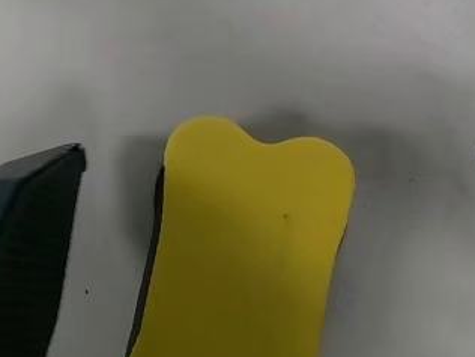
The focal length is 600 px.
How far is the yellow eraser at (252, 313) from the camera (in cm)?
9.8
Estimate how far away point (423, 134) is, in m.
0.119
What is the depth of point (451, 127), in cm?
11.8
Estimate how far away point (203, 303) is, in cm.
9.6
